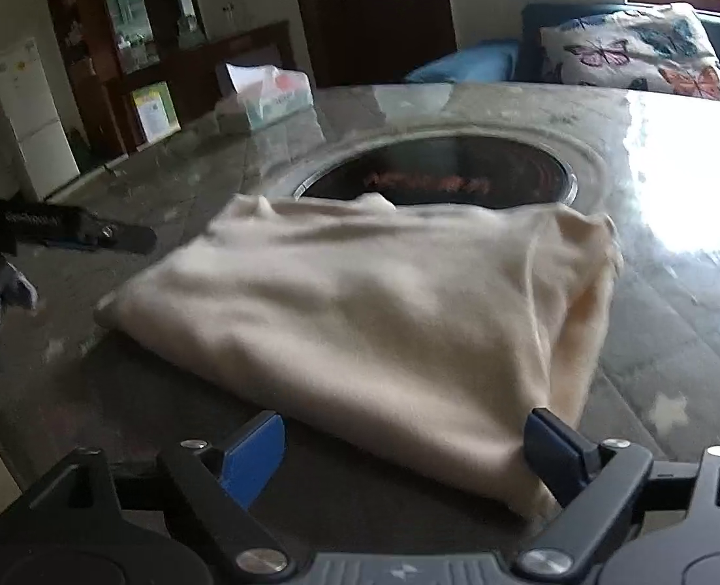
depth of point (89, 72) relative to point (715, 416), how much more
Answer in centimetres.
Around 359.2 cm.
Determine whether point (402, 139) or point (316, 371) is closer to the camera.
Point (316, 371).
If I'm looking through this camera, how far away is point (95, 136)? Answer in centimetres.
Around 416.3 cm.
